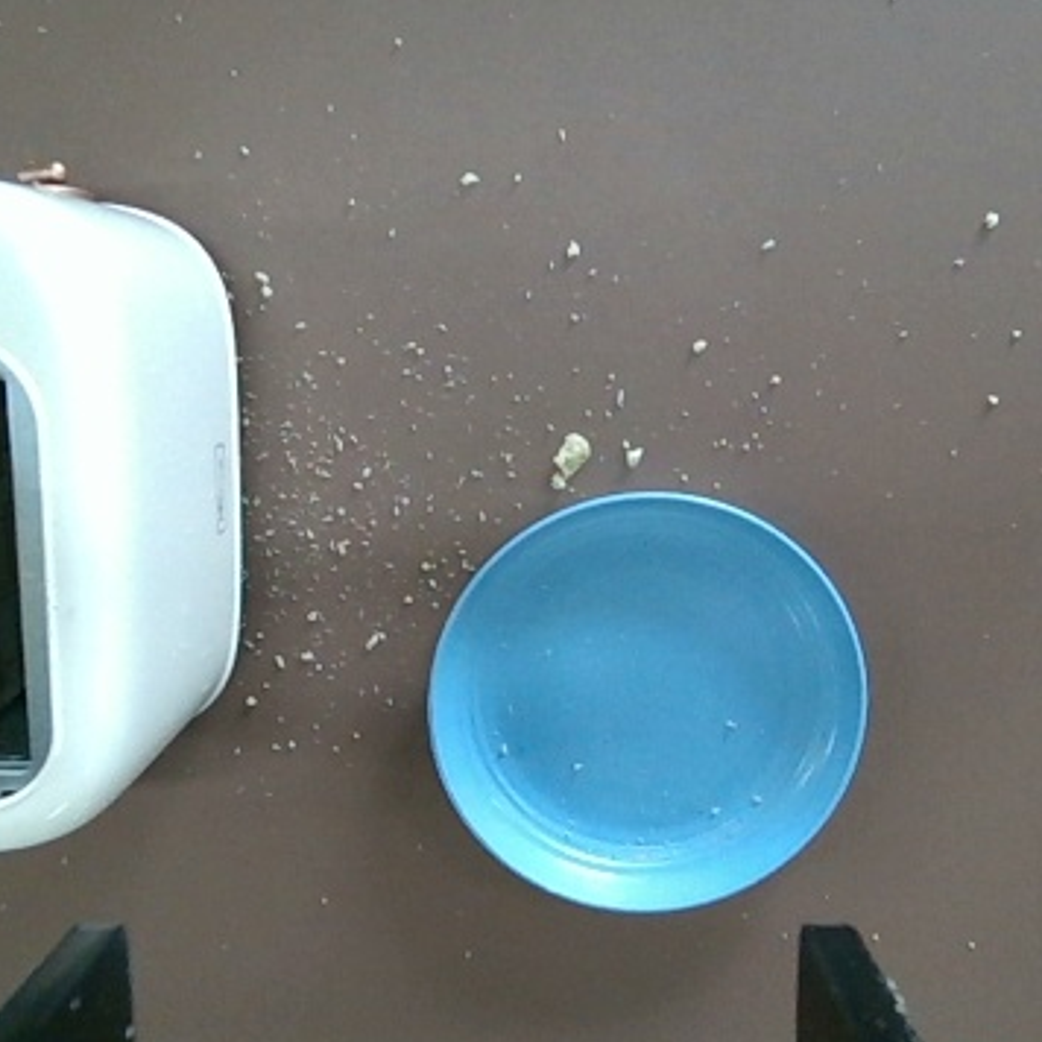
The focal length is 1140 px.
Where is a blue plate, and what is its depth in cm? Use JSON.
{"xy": [651, 671], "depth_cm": 53.0}
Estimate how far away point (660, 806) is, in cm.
54.2
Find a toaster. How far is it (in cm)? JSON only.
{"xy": [33, 335], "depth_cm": 34.5}
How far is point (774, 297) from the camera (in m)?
0.506
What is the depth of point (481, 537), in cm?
52.3
